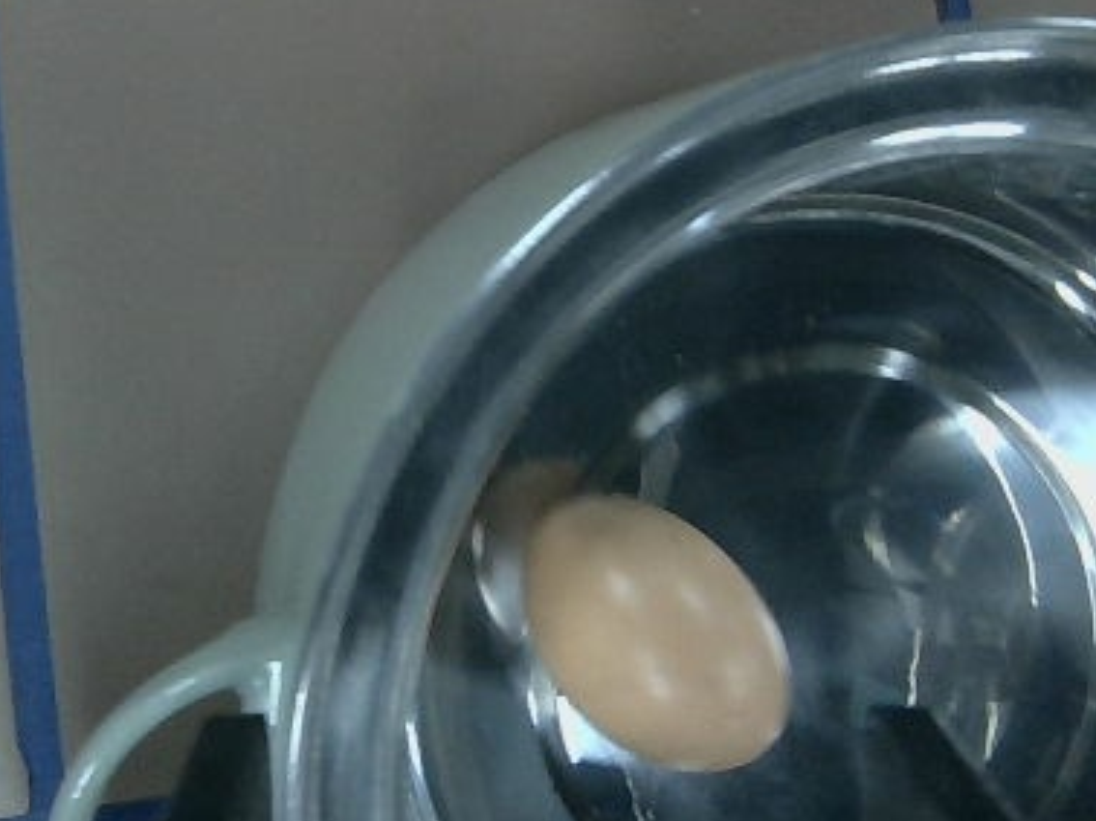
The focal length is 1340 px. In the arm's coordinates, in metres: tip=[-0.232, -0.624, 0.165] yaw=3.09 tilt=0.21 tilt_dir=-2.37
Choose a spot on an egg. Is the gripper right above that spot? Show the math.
Egg: pixel (653, 633)
Where the gripper would land: (415, 559)
Error right in the image ≈ 0.038 m
Error up in the image ≈ -0.005 m
Image right, in the arm's axes = (cos(yaw), sin(yaw)) = (cos(3.09), sin(3.09)) = (-0.999, 0.052)
Image up, in the arm's axes = (-sin(yaw), cos(yaw)) = (-0.052, -0.999)
Move = error right * image right + error up * image up = 0.038 * (-0.999, 0.052) + (-0.005) * (-0.052, -0.999) = (-0.038, 0.007) m
Target = tip + move = (-0.232, -0.624) + (-0.038, 0.007) = (-0.270, -0.617) m
Length of the move = sqrt((-0.038)^2 + 0.007^2) = 0.039 m
Lined up (within 0.02 m)? 0.039 >= 0.02, so no
